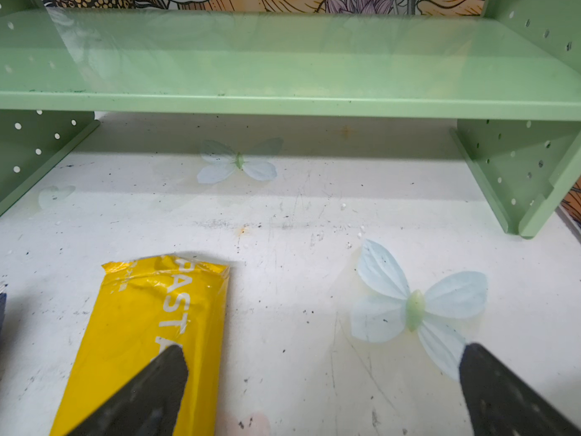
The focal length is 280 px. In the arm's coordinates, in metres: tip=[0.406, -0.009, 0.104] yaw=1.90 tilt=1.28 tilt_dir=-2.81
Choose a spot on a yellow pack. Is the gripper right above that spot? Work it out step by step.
Yellow pack: pixel (159, 306)
Where the gripper would land: (320, 426)
Offset right in the picture ~ -0.100 m
Offset up in the picture ~ 0.052 m
Picture right, in the arm's axes = (cos(yaw), sin(yaw)) = (cos(1.90), sin(1.90)) = (-0.323, 0.946)
Picture up, in the arm's axes = (-sin(yaw), cos(yaw)) = (-0.946, -0.323)
Move = offset right * picture right + offset up * picture up = -0.100 * (-0.323, 0.946) + 0.052 * (-0.946, -0.323) = (-0.017, -0.111) m
Goal = tip + move = (0.406, -0.009) + (-0.017, -0.111) = (0.389, -0.120) m
Distance to move = sqrt((-0.017)**2 + (-0.111)**2) = 0.112 m
Lined up (within 0.02 m)? 0.112 >= 0.02, so no
